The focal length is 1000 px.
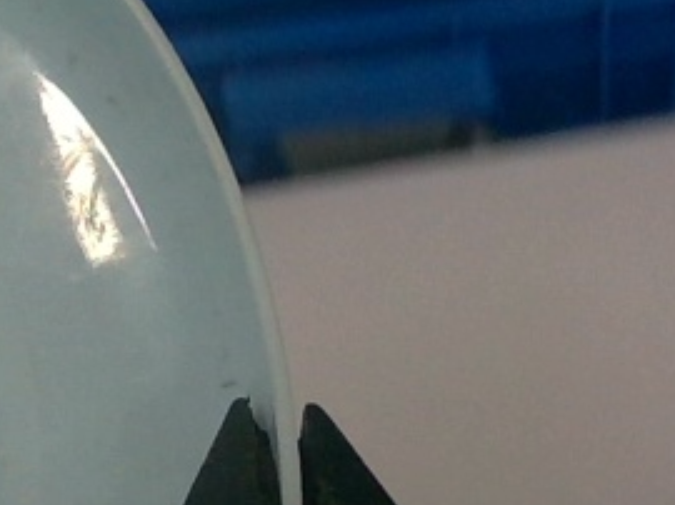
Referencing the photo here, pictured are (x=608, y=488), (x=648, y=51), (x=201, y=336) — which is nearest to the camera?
(x=201, y=336)

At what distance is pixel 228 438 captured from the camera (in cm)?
8.7

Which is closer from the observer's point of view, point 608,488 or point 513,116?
point 608,488

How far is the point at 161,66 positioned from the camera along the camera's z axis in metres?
0.098

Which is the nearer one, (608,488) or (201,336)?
(201,336)

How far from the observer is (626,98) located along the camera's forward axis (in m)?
0.412

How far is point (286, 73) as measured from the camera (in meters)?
0.404

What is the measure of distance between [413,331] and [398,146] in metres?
0.095

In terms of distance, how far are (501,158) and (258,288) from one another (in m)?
0.333

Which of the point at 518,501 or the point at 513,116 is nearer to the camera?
the point at 518,501

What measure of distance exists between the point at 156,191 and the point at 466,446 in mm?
247

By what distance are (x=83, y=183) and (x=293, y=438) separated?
1.70 inches

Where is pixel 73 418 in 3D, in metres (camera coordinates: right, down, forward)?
(-0.029, 0.019, 0.110)

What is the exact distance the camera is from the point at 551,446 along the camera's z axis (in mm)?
332

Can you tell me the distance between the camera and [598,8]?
0.381 meters

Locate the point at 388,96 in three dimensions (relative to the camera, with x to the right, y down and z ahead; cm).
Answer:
(1.9, -6.3, 41.0)

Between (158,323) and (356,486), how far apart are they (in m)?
0.030

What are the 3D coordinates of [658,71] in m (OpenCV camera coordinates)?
(0.120, -0.069, 0.402)

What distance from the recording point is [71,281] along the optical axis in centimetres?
11.3

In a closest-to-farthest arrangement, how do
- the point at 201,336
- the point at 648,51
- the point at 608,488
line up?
the point at 201,336 < the point at 608,488 < the point at 648,51

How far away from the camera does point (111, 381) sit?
0.344 ft

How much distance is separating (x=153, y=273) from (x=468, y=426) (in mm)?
250

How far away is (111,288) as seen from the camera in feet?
0.364
